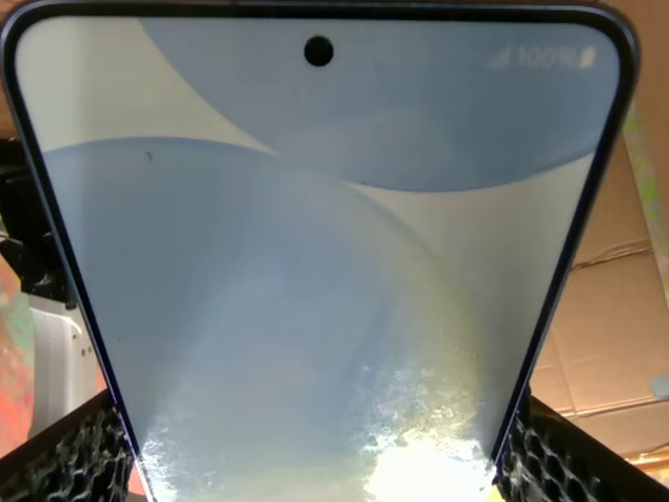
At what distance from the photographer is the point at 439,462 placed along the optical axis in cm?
9.2

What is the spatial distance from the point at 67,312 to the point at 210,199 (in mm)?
499

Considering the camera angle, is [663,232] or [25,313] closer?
[663,232]

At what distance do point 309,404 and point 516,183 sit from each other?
0.050 metres

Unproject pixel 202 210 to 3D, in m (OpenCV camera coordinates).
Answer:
(-0.018, -0.005, 0.063)

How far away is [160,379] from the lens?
0.079m

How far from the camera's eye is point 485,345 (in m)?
0.077

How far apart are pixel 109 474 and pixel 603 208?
41.20 inches

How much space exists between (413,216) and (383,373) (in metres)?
0.030

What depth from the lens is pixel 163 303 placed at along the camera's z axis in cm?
7.1

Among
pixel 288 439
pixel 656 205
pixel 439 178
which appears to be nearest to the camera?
pixel 439 178

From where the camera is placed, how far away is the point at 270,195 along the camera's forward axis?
0.206 ft

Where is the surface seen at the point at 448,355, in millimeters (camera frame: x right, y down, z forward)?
(19, 17, 77)

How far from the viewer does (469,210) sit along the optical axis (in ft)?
0.210

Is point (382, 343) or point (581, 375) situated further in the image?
point (581, 375)

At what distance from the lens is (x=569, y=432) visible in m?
0.074

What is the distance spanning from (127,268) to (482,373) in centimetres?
6.0

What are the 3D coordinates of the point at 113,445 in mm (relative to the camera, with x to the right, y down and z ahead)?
(-40, 35, 82)

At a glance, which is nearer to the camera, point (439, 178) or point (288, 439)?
point (439, 178)

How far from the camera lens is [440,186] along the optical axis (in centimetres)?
6.2

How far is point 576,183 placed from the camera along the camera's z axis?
0.204 ft

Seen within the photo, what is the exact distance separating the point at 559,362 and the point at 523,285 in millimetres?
1046

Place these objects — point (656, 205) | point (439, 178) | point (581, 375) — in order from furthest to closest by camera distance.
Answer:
point (581, 375)
point (656, 205)
point (439, 178)
